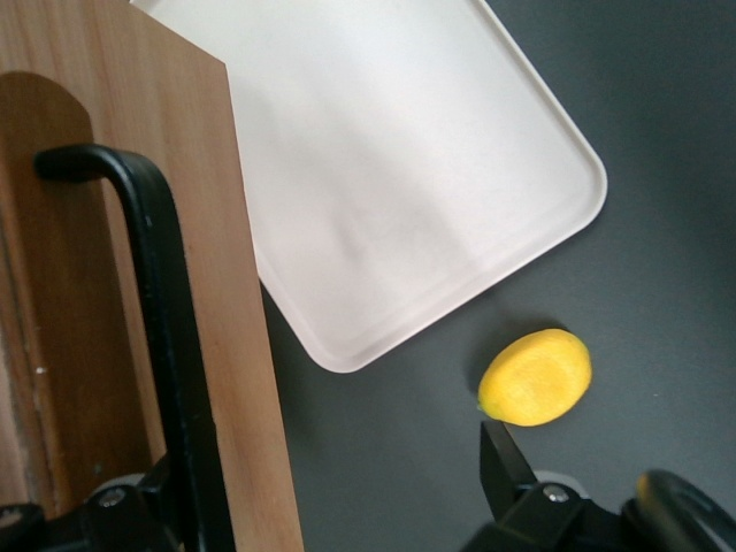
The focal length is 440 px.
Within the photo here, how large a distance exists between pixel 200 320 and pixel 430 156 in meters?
0.233

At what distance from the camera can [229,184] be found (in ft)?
0.694

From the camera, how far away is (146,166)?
0.119 meters

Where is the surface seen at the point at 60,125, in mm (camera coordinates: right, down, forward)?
(-92, -44, 129)

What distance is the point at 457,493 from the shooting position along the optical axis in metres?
0.371

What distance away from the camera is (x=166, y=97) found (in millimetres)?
178

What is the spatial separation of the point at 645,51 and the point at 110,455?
0.375m

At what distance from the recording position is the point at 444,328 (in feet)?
1.176

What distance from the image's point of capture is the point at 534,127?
0.323 metres

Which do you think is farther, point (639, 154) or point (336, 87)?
point (336, 87)

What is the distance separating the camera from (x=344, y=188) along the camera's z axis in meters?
0.366

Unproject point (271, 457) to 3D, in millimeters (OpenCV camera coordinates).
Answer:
(-47, 83, 203)

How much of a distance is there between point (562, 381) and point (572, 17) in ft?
0.834

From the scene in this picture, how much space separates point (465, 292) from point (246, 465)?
0.714 ft

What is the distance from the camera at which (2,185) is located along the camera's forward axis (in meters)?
0.111

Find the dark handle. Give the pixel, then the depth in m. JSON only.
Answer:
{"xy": [161, 345], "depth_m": 0.110}

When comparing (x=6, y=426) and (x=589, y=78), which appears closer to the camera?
(x=6, y=426)

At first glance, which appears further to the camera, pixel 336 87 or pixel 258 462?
pixel 336 87
